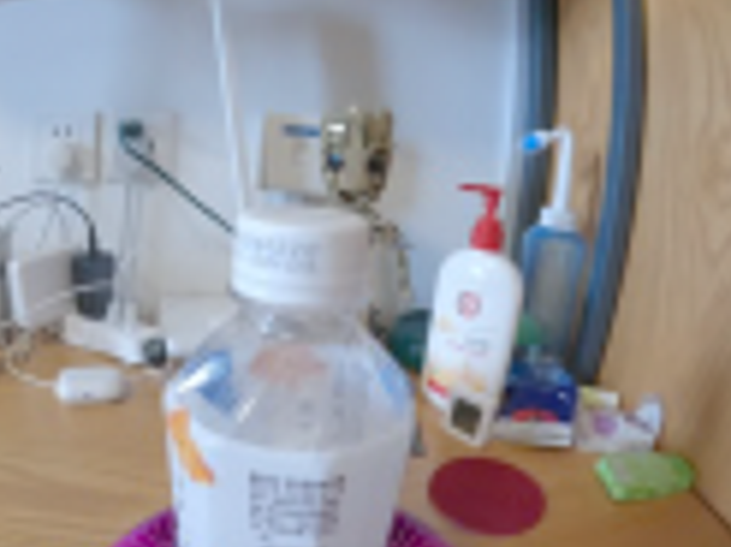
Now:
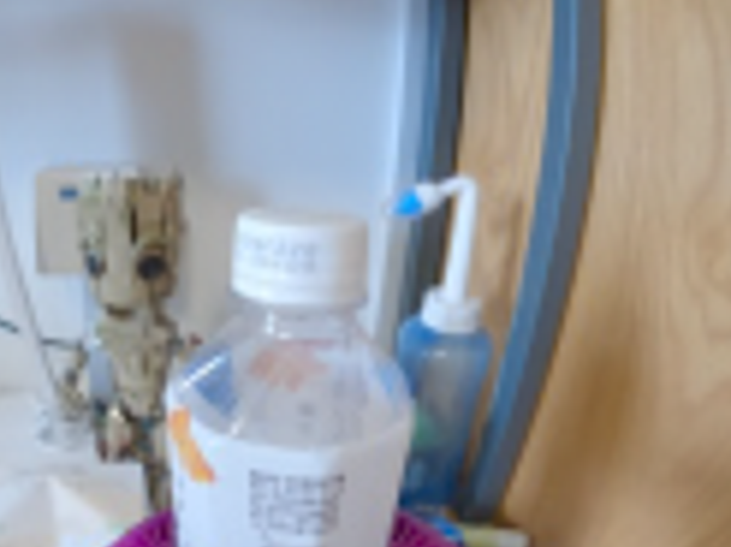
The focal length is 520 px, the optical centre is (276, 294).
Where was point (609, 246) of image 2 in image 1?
[655, 170]
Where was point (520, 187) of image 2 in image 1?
[597, 145]
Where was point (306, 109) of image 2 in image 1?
[448, 92]
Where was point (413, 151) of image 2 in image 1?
[522, 124]
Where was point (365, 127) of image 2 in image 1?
[488, 108]
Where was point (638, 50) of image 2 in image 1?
[664, 47]
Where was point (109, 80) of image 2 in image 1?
[311, 57]
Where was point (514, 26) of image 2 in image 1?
[589, 38]
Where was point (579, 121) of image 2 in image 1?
[631, 92]
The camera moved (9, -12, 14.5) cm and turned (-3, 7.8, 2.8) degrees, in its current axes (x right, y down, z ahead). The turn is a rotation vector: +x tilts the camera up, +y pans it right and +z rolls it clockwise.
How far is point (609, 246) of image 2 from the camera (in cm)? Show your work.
In image 1: (655, 170)
Lens distortion: too large to triangulate
Estimated depth ≈ 26.0 cm
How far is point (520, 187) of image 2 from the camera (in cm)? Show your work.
In image 1: (597, 145)
Lens distortion: too large to triangulate
Estimated depth ≈ 34.3 cm
